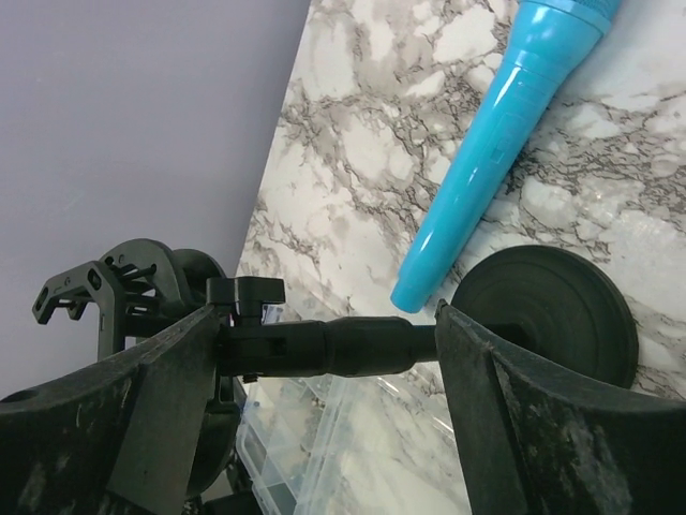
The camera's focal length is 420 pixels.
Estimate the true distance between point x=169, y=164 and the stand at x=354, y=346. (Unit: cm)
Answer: About 46.9 cm, straight-line.
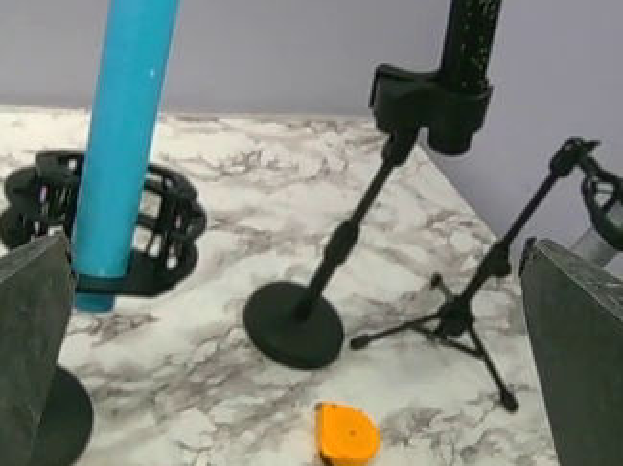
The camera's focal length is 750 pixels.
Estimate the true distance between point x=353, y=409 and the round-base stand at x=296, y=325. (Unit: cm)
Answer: About 11.0 cm, straight-line.
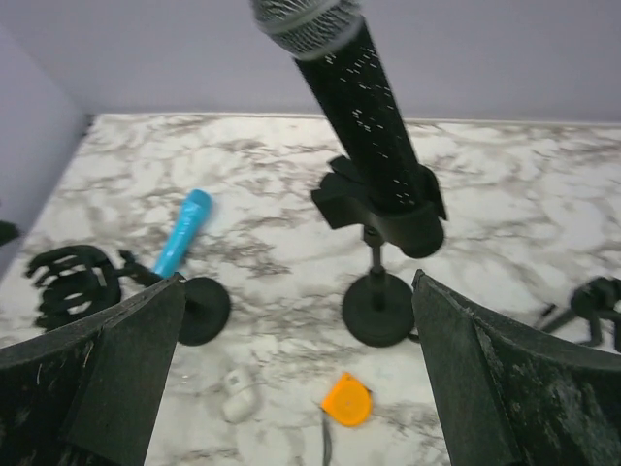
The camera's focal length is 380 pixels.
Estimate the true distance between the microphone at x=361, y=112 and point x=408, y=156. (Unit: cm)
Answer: About 4.6 cm, straight-line.
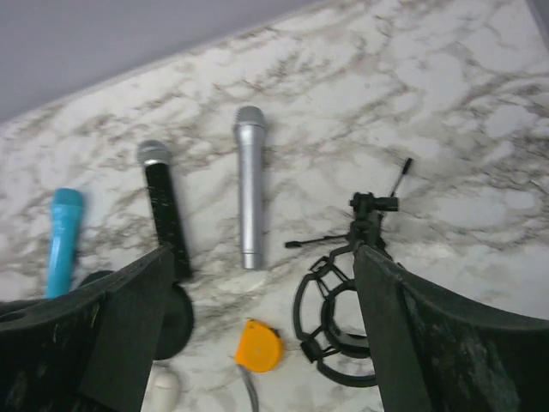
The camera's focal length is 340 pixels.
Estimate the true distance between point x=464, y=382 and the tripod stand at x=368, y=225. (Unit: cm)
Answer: About 22.9 cm, straight-line.
